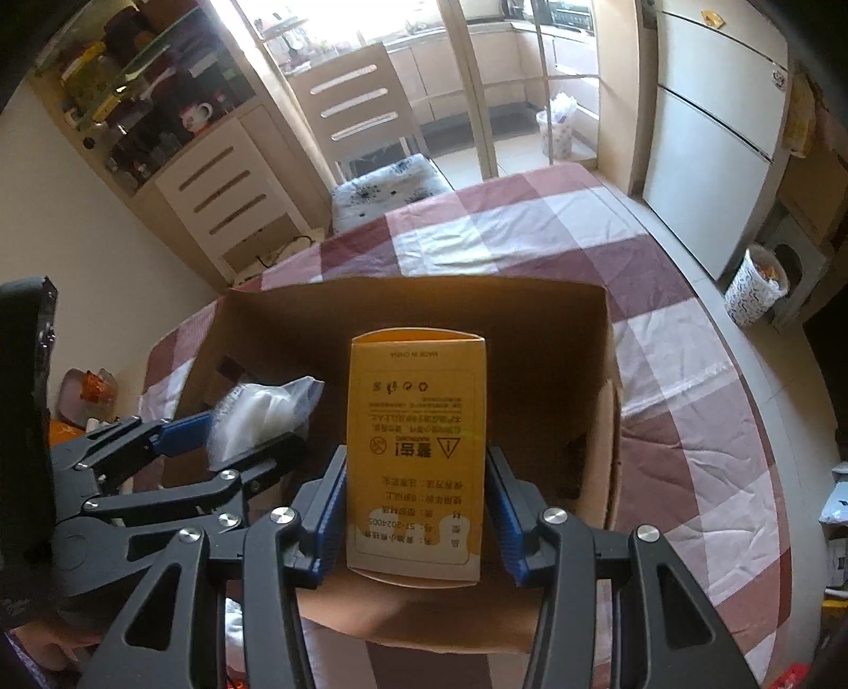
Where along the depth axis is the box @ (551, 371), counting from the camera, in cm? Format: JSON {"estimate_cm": 19.4}
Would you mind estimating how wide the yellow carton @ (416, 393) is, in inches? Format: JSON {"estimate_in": 1.7}
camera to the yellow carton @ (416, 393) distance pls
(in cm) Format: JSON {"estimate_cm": 10.1}
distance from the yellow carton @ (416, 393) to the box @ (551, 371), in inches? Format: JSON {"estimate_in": 5.0}
